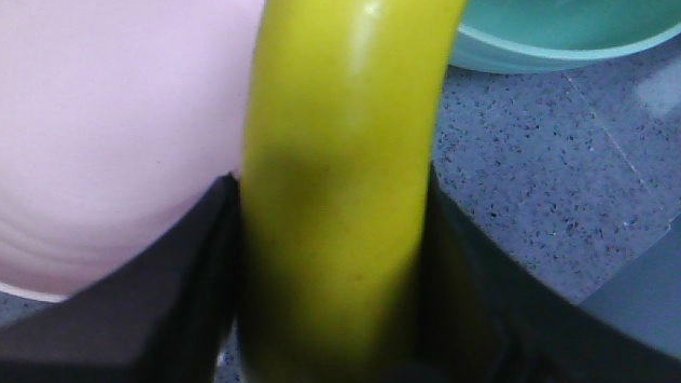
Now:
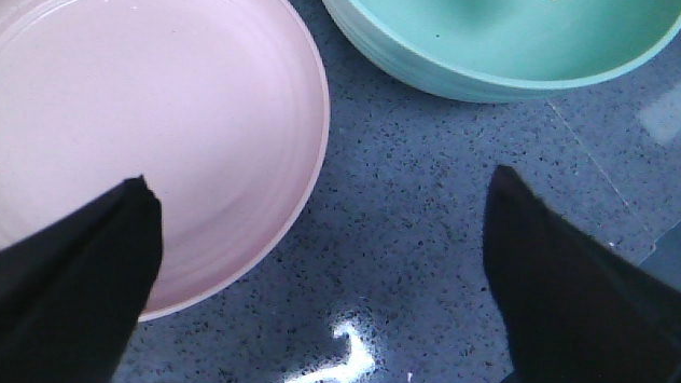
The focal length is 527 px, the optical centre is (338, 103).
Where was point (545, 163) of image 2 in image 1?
[559, 138]
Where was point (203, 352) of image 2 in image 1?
hidden
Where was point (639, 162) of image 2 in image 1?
[657, 138]
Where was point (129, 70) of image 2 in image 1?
[118, 30]
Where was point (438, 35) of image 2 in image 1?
out of view
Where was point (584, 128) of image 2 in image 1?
[601, 102]
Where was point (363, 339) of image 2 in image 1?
hidden
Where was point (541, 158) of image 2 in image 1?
[555, 132]
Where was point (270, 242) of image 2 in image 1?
hidden
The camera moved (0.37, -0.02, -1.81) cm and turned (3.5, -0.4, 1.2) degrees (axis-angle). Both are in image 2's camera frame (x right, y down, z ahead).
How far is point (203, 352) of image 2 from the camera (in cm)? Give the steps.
In image 1: hidden, so can't triangulate
Depth ≈ 24.4 cm
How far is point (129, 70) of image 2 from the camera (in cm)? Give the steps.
In image 1: (118, 30)
Lens distortion: small
Without the rotation = (118, 30) rotated by (-3.5, 0.4, -1.2) degrees = (123, 67)
Disparity in x = 123 - 129 = -6 px, too small to triangulate
Depth ≈ 28.1 cm
